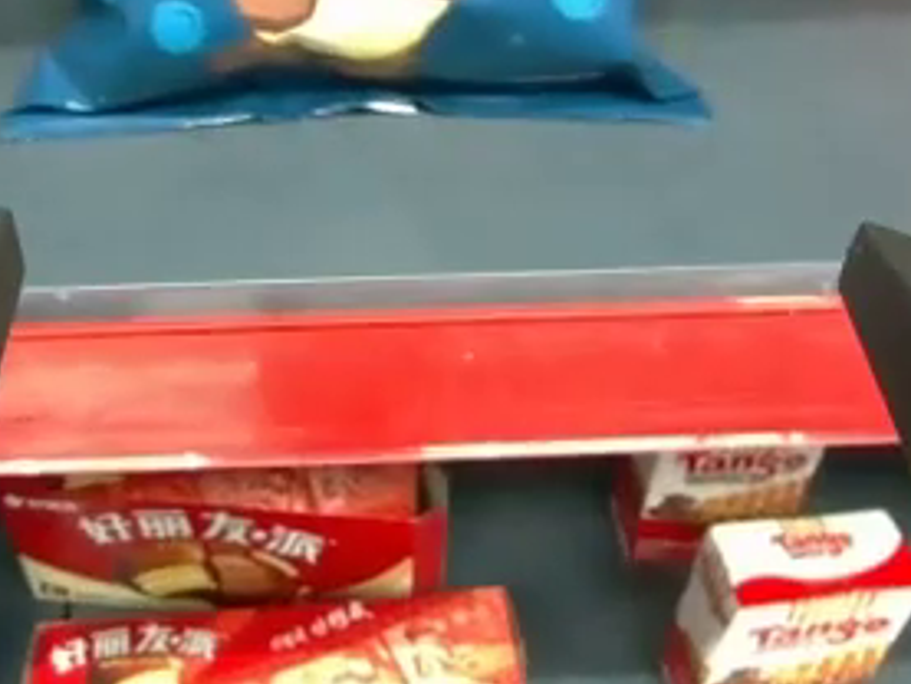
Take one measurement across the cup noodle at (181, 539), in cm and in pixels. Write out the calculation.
True size ≈ 24.8 cm
Opposite edges: (13, 545), (444, 531)
Size in pixels = √((444 − 13)² + (545 − 531)²) = 431 px
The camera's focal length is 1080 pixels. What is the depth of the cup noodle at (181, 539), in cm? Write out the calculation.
Distance from the camera = focal length × true size ÷ size in pixels = 1080 × 24.8 ÷ 431 = 62.1 cm
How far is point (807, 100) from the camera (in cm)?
33.1
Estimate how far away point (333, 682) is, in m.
0.514
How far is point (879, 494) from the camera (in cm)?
66.5
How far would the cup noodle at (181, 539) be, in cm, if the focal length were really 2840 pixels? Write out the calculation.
Distance from the camera = focal length × true size ÷ size in pixels = 2840 × 24.8 ÷ 431 = 163.4 cm
